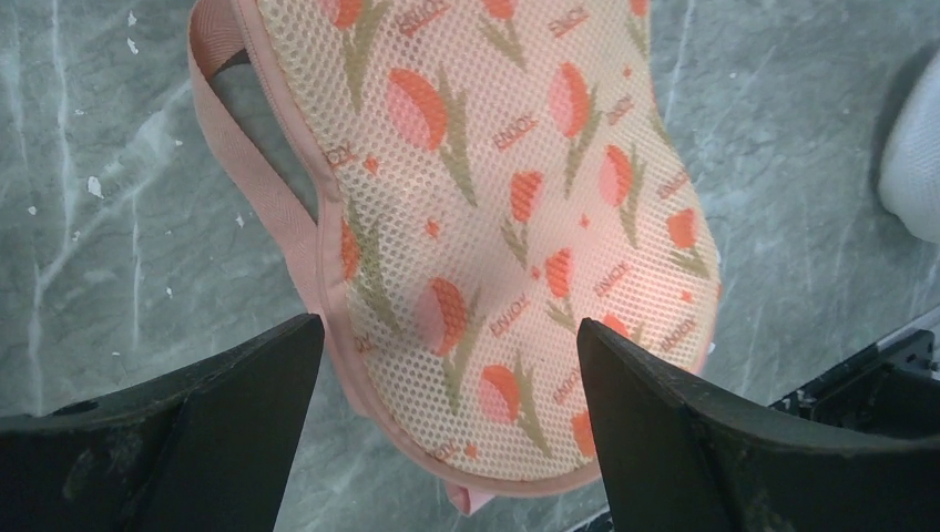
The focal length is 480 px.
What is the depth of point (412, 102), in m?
0.167
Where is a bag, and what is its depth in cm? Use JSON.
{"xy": [510, 224], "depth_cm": 19.2}
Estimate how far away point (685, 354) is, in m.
0.241
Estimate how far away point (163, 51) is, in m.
0.174
